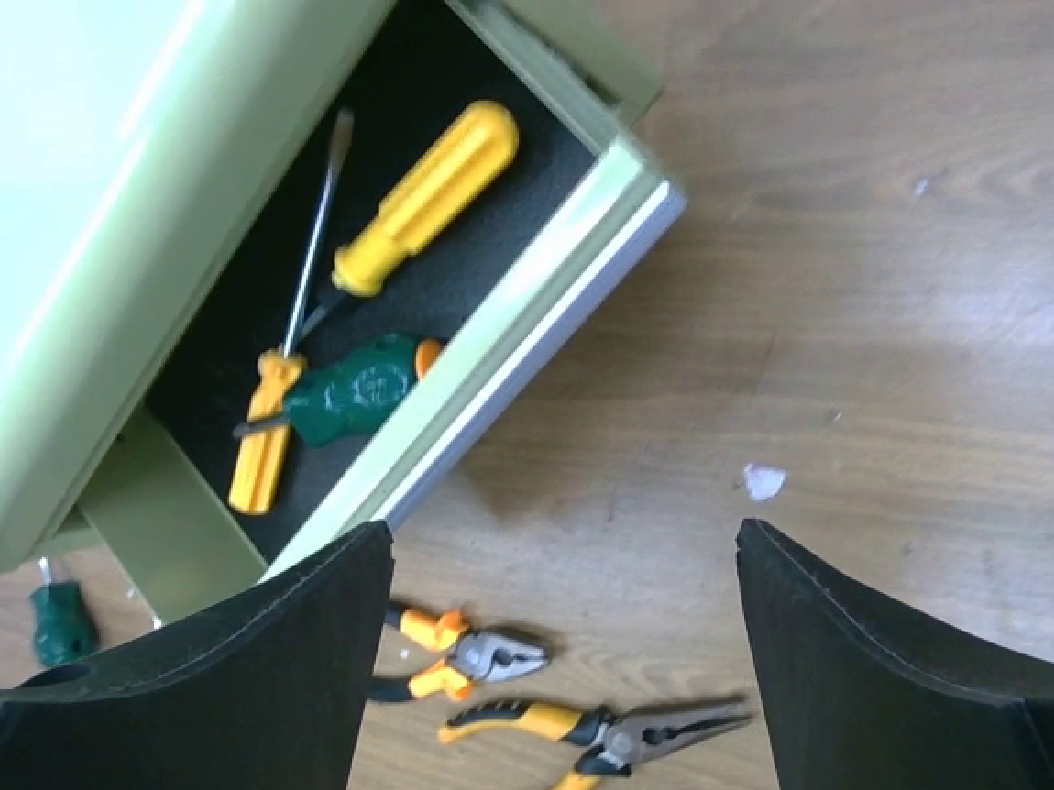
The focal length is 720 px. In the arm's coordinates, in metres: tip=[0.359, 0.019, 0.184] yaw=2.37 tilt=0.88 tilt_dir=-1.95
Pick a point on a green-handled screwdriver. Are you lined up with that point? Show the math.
Green-handled screwdriver: at (343, 398)
Spot straight below the gripper: (744, 460)
Offset right in the picture ≈ -0.111 m
Offset up in the picture ≈ 0.028 m
Picture right, in the arm's axes = (cos(yaw), sin(yaw)) = (cos(2.37), sin(2.37)) = (-0.717, 0.697)
Picture up, in the arm's axes = (-sin(yaw), cos(yaw)) = (-0.697, -0.717)
Move = offset right · picture right + offset up · picture up = -0.111 · (-0.717, 0.697) + 0.028 · (-0.697, -0.717) = (0.060, -0.097) m
Goal = tip + move = (0.359, 0.019) + (0.060, -0.097) = (0.419, -0.078) m
Distance to move = √(0.060² + (-0.097)²) = 0.114 m
Lined up (within 0.02 m)? 0.114 ≥ 0.02, so no
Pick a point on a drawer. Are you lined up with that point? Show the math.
Drawer: at (506, 283)
Spot straight below the gripper: (744, 460)
Offset right in the picture ≈ -0.030 m
Offset up in the picture ≈ 0.058 m
Picture right, in the arm's axes = (cos(yaw), sin(yaw)) = (cos(2.37), sin(2.37)) = (-0.717, 0.697)
Picture up, in the arm's axes = (-sin(yaw), cos(yaw)) = (-0.697, -0.717)
Move = offset right · picture right + offset up · picture up = -0.030 · (-0.717, 0.697) + 0.058 · (-0.697, -0.717) = (-0.019, -0.062) m
Goal = tip + move = (0.359, 0.019) + (-0.019, -0.062) = (0.340, -0.043) m
Distance to move = √((-0.019)² + (-0.062)²) = 0.065 m
Lined up (within 0.02 m)? 0.065 ≥ 0.02, so no
